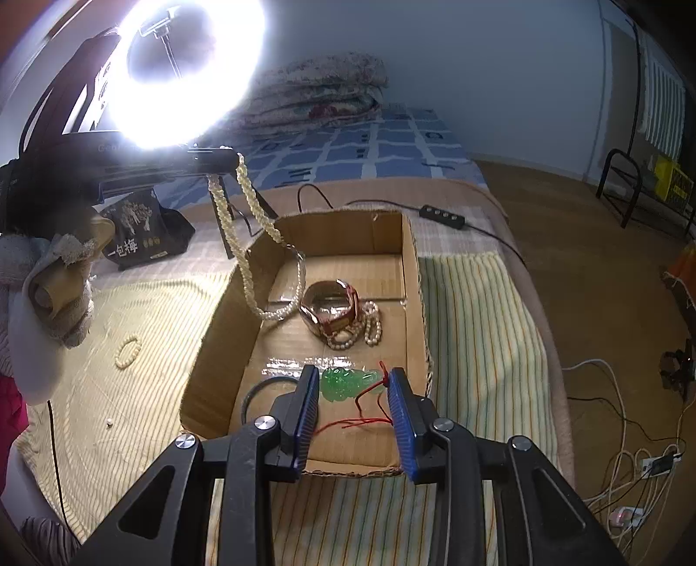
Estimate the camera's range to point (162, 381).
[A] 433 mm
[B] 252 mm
B
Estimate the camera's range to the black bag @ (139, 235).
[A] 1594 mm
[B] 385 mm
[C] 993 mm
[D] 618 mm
B
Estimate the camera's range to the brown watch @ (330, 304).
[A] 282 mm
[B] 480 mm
A
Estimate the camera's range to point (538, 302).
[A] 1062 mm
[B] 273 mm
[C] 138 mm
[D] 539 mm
B
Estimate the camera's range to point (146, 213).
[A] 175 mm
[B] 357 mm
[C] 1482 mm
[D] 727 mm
B
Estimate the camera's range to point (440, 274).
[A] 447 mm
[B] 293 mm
B
